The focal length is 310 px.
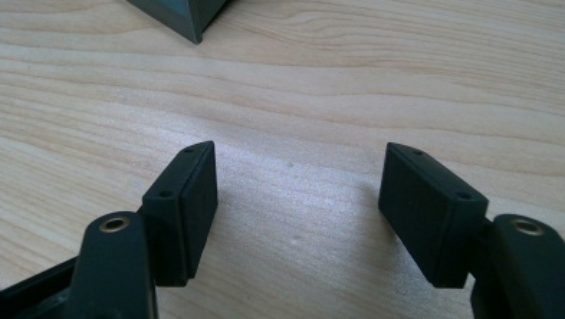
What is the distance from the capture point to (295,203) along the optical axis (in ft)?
0.350

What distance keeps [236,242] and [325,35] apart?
0.103m

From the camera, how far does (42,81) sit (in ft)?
0.426

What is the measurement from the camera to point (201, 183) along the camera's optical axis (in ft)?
0.261

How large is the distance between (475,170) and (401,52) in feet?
0.203

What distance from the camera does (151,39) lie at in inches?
5.64

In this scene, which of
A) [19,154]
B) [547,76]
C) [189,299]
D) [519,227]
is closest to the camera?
[519,227]

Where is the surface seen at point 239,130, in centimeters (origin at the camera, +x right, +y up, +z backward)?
(-1.7, 1.1, -12.0)

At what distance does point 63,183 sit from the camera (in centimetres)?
10.8

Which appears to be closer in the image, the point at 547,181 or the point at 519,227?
the point at 519,227

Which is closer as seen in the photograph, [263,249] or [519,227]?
[519,227]

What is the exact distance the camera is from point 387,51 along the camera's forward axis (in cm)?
14.3

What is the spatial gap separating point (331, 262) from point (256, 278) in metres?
0.024

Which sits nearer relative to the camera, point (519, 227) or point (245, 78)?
point (519, 227)

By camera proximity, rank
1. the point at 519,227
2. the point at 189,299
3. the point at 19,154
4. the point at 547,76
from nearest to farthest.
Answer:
1. the point at 519,227
2. the point at 189,299
3. the point at 19,154
4. the point at 547,76

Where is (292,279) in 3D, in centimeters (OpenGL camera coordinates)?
(0.3, -3.6, -9.5)

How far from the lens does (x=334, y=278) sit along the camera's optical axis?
0.314 feet

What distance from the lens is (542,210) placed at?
0.108 m

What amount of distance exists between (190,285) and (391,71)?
0.115 metres

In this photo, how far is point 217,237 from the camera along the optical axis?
3.96 inches

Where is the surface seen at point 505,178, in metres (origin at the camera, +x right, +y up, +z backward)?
(0.079, -0.007, -0.113)

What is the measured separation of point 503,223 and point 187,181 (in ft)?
0.219

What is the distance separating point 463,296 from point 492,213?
31 mm
